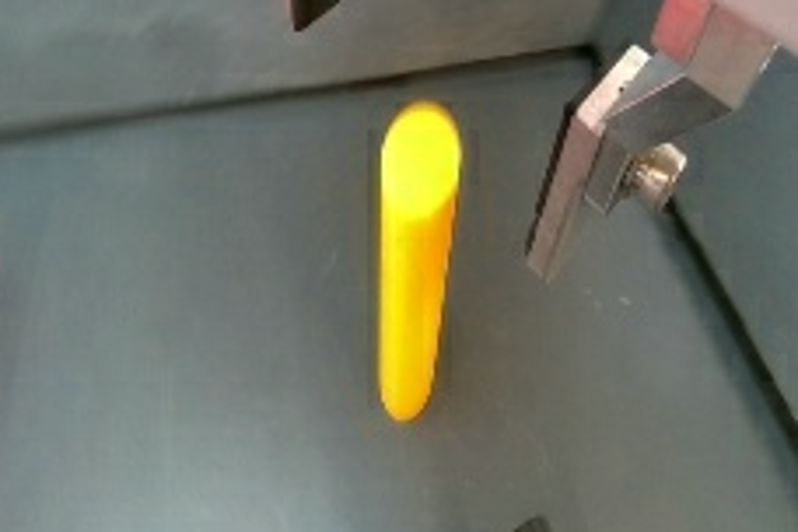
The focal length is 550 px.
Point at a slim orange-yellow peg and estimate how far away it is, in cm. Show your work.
Pixel: (421, 148)
Opposite edges: (383, 259), (446, 261)
Size in the image = sqrt((446 - 383)^2 + (261 - 259)^2) = 63 px
Real size ≈ 1.9 cm
Distance = focal length * real size / size in the image = 550 * 1.9 / 63 = 16.6 cm
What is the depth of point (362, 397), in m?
0.23
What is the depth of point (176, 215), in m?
0.28
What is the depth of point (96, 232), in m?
0.27
